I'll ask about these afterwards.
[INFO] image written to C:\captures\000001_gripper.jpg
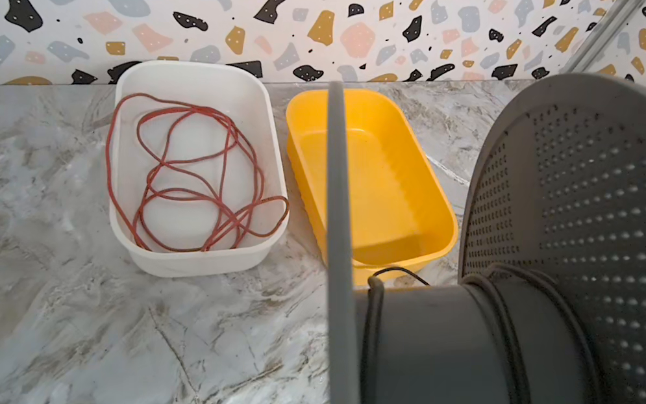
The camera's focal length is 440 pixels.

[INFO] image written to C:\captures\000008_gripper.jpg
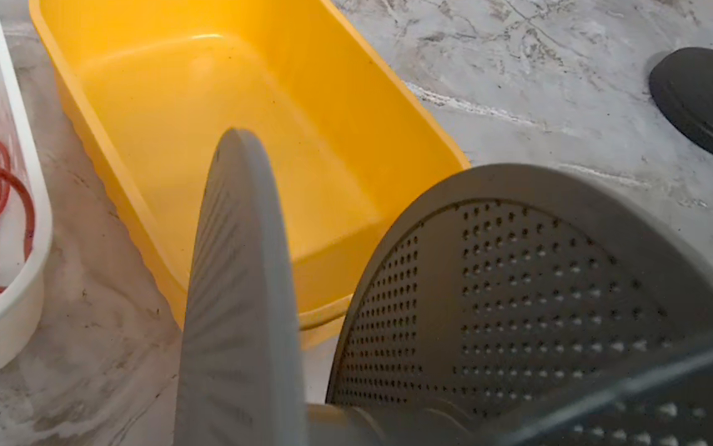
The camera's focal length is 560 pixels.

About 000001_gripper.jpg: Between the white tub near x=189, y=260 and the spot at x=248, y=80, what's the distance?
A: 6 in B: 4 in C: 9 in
C: 9 in
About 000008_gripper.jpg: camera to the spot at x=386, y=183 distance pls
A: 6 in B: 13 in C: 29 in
B: 13 in
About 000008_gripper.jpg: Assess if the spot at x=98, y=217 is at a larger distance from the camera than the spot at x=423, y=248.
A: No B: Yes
B: Yes
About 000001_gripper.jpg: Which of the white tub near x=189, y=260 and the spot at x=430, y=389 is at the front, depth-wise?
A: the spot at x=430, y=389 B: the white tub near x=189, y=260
A: the spot at x=430, y=389
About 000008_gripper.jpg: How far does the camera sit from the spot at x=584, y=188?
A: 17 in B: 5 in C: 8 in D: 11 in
B: 5 in
